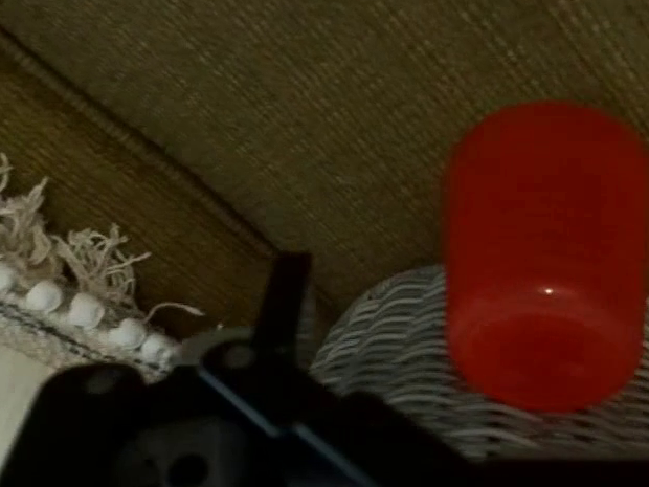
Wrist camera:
Q1. State how much farther from the camera the basket wall @ x=382, y=352 is than the point at x=617, y=374.
A. 272mm B. 136mm C. 34mm D. 68mm
A1. D

Q2. What is the distance between the camera and the cup @ x=547, y=183?
A. 125mm B. 239mm C. 65mm
A2. B

Q3. Need the farther of the point at x=46, y=369 and the point at x=555, y=49 from the camera.
A. the point at x=555, y=49 B. the point at x=46, y=369
A3. B

